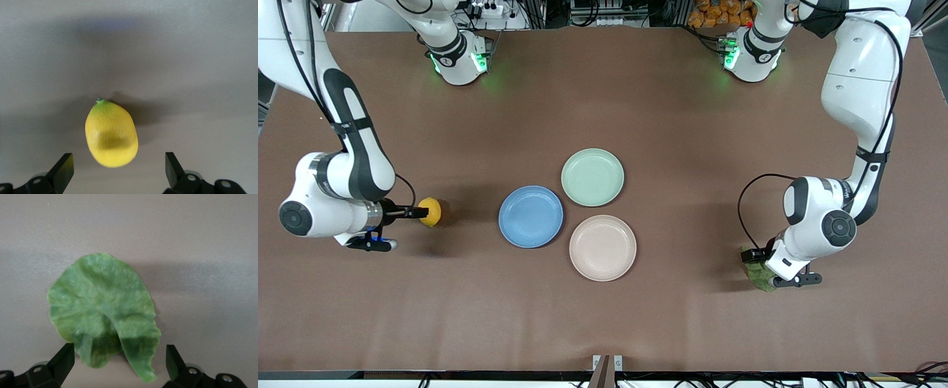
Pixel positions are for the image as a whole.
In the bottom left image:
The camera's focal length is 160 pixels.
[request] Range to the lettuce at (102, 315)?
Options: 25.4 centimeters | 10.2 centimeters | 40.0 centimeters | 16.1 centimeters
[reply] 16.1 centimeters
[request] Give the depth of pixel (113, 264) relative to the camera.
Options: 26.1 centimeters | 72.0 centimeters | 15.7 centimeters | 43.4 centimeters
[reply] 15.7 centimeters
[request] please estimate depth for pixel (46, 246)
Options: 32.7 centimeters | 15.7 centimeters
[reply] 15.7 centimeters
